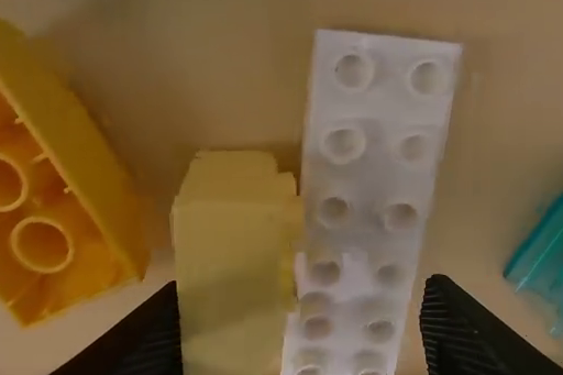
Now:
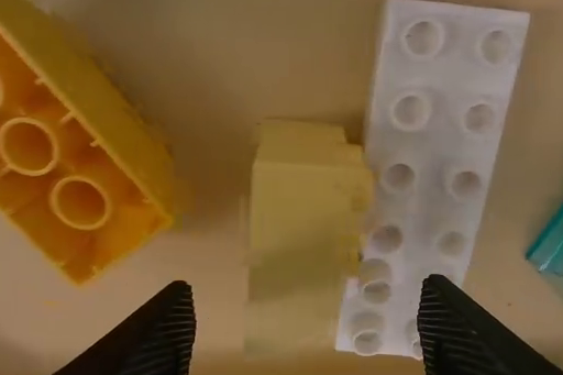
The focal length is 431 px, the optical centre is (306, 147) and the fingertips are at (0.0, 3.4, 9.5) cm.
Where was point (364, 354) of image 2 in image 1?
out of view
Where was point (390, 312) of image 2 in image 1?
[335, 346]
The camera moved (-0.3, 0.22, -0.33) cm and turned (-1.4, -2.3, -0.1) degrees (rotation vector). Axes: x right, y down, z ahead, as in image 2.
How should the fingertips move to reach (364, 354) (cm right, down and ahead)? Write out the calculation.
In image 1: out of view, so can't triangulate
Estimated depth ≈ 12.5 cm
Right of the camera = (x - centre x) × depth / focal length = (364 - 306) × 12.5 / 431 = 1.7 cm
Down from the camera = (y - centre y) × depth / focal length = (354 - 147) × 12.5 / 431 = 6.0 cm
Offset = (right, down, depth) - fingertips = (1.7, 6.0, 12.5) - (0.0, 3.4, 9.5) = (1.7, 2.6, 3.0) cm
Between the fingers? no
